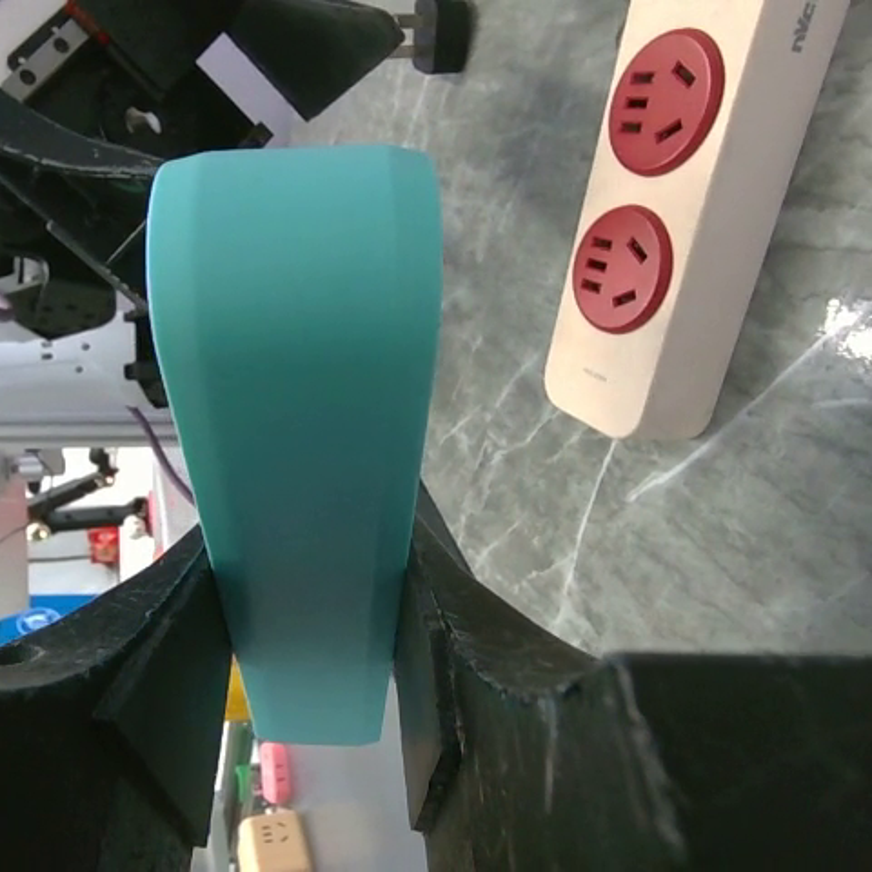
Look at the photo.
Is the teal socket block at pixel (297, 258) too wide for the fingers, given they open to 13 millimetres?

Yes.

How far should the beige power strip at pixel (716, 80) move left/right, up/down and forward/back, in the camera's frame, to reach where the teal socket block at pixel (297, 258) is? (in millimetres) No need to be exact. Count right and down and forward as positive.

[-98, 69, -102]

